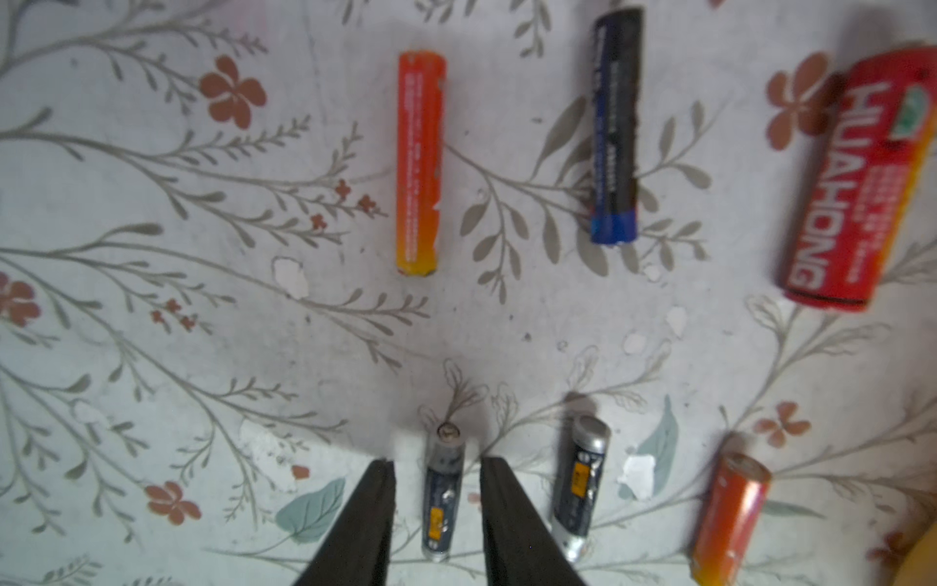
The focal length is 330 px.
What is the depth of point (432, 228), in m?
0.07
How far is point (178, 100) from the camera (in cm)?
7.8
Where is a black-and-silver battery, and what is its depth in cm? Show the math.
Location: (447, 442)
Endpoints: (424, 490), (459, 493)
Span in pixels = √((459 - 424)² + (493 - 490)²) = 35 px
Real span ≈ 1.1 cm
Depth = focal length · real span / span in pixels = 330 · 1.1 / 35 = 10.4 cm
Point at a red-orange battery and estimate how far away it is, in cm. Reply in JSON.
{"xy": [743, 479], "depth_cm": 8.7}
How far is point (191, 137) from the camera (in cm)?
8.0
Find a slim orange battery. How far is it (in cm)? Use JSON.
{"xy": [424, 106], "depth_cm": 6.8}
